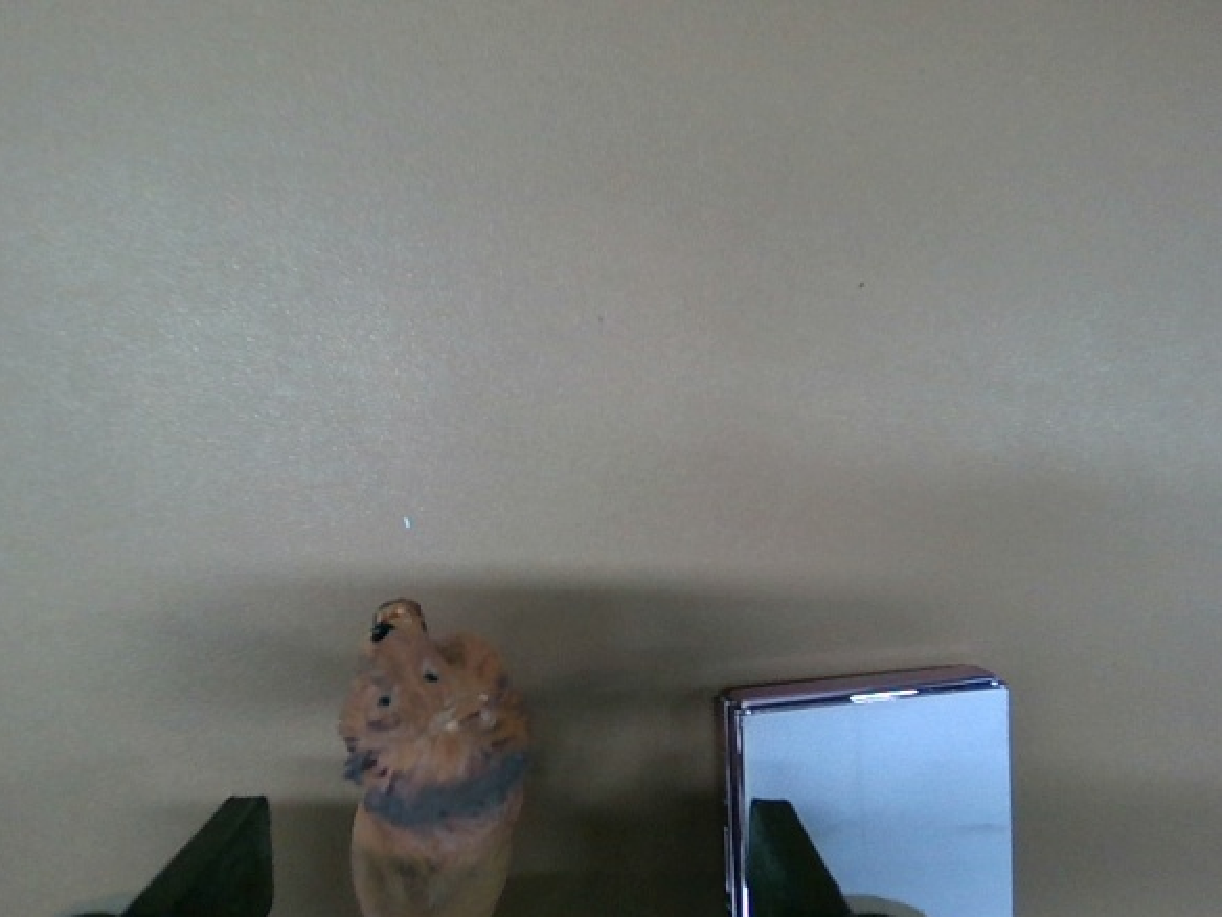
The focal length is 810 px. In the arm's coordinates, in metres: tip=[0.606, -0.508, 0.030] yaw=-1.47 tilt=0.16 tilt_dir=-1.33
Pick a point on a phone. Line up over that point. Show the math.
Phone: pixel (888, 763)
Spot straight below the gripper: (512, 818)
Offset right in the image ≈ 0.098 m
Offset up in the image ≈ -0.007 m (measured parallel to the ground, though from here the point appears above the landing spot)
Image right, in the arm's axes = (cos(yaw), sin(yaw)) = (cos(-1.47), sin(-1.47)) = (0.101, -0.995)
Image up, in the arm's axes = (-sin(yaw), cos(yaw)) = (0.995, 0.101)
Move = offset right × image right + offset up × image up = 0.098 × (0.101, -0.995) + (-0.007) × (0.995, 0.101) = (0.003, -0.098) m
New position = tip + move = (0.606, -0.508) + (0.003, -0.098) = (0.609, -0.606) m
Length of the move = √(0.003² + (-0.098)²) = 0.098 m
Lined up before the move (within 0.02 m)? 0.098 ≥ 0.02, so no
